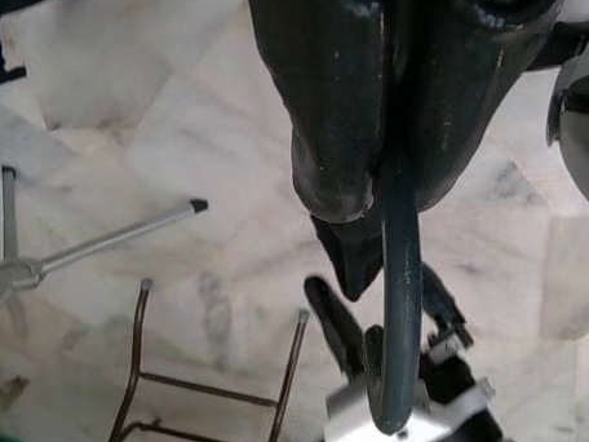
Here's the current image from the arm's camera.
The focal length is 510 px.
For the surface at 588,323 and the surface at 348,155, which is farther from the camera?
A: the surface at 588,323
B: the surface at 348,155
A
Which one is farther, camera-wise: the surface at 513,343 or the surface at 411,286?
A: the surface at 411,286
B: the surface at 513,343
B
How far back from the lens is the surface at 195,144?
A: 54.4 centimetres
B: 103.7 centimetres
B
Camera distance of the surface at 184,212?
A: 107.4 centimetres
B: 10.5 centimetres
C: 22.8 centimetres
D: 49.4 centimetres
A
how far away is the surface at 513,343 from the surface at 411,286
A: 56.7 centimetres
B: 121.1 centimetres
B
